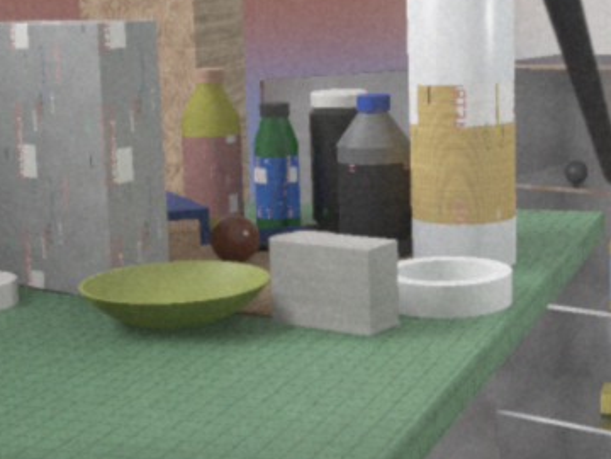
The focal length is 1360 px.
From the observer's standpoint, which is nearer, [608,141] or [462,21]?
[608,141]

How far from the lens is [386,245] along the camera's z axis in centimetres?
94.6

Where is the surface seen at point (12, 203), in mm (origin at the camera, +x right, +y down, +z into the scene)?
(-242, -22, 1127)

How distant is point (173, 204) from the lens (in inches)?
50.80

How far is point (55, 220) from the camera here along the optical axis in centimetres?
109.5

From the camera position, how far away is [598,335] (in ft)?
8.29

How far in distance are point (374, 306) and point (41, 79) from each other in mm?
338

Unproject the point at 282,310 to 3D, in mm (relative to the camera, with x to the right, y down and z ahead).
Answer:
(-16, 58, 980)

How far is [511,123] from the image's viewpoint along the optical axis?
3.682 ft

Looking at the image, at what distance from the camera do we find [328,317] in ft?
3.14

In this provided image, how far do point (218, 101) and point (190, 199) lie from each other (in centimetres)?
10.1

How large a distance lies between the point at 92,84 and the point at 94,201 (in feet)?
0.30

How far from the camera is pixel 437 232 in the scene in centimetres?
112.5

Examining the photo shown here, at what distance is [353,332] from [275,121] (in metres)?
0.42

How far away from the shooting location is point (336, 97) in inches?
52.28
